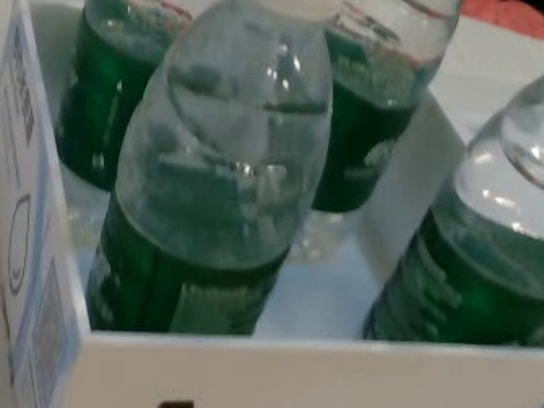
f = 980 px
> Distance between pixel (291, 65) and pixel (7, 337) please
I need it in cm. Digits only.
17.3
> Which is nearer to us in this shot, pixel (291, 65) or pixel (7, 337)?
pixel (291, 65)
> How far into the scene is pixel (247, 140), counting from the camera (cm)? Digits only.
26.8
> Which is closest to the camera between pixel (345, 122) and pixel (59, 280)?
pixel (59, 280)
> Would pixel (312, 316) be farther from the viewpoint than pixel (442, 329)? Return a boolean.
true
